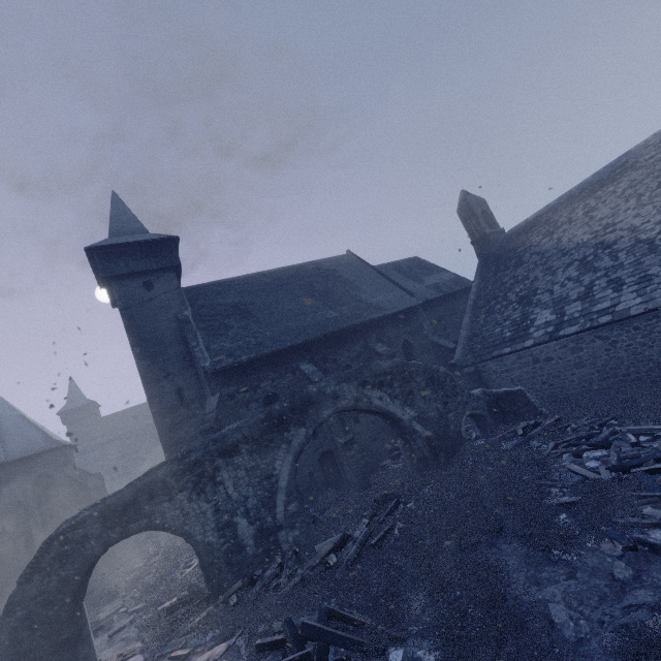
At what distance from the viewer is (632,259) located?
40.2ft

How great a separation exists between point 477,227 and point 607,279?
9884 mm

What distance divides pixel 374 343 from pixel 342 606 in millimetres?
12747

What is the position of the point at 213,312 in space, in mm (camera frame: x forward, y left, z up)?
(17891, 6346, 978)

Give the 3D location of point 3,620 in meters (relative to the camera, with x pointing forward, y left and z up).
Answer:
(7.66, 7.58, -6.72)

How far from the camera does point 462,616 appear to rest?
5.67 metres

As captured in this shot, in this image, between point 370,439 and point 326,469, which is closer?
point 326,469

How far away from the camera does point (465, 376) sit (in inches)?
703

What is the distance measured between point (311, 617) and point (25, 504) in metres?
17.7

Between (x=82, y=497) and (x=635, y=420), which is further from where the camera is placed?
(x=82, y=497)

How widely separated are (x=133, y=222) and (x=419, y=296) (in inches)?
703

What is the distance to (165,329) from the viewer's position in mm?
16812

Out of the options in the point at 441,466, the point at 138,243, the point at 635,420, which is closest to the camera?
the point at 635,420

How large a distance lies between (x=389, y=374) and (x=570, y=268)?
381 inches

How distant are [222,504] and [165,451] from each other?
6770 millimetres

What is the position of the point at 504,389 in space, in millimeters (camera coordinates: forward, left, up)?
(13625, -7174, -2448)

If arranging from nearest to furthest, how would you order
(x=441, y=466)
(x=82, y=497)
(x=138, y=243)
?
(x=441, y=466)
(x=138, y=243)
(x=82, y=497)

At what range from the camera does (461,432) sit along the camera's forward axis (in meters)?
13.2

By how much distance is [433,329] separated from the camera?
20641 mm

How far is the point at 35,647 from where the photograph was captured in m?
7.72

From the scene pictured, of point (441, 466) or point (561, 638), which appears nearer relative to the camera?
point (561, 638)

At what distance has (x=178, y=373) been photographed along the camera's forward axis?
16328mm

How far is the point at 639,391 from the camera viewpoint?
11.2m
